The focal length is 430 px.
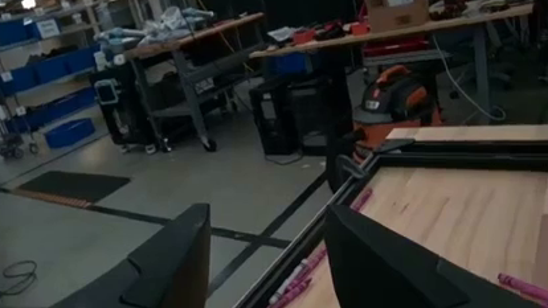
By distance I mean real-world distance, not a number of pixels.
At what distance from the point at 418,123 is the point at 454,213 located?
1663 mm

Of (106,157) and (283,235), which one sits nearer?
(283,235)

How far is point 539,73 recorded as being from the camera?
10.074 ft

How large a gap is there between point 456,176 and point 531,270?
0.769 ft

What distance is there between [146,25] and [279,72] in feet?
4.314

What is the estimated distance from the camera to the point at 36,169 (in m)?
4.565

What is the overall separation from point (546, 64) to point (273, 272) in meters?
3.129

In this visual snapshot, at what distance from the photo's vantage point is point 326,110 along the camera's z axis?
118.95 inches

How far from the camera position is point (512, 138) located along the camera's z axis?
29.28 inches

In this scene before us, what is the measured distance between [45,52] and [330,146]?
14.566ft

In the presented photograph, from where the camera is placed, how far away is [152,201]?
10.050 ft

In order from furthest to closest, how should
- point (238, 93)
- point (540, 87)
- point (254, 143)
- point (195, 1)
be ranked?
point (195, 1) → point (238, 93) → point (254, 143) → point (540, 87)

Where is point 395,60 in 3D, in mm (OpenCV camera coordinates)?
(963, -757, 3534)

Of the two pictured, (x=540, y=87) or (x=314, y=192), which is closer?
(x=314, y=192)

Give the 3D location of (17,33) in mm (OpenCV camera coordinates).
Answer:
(-3212, -1511, 5068)

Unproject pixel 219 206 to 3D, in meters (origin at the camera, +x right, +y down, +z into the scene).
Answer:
(-0.362, 0.342, 2.759)

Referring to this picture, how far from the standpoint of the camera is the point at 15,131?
16.942 feet

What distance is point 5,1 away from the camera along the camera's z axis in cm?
519.5

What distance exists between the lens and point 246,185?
2.972 metres

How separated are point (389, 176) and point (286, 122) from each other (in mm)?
2471

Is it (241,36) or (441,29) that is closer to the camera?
(441,29)

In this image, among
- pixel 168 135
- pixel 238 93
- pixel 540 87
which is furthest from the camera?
pixel 238 93

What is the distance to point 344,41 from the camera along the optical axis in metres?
2.792
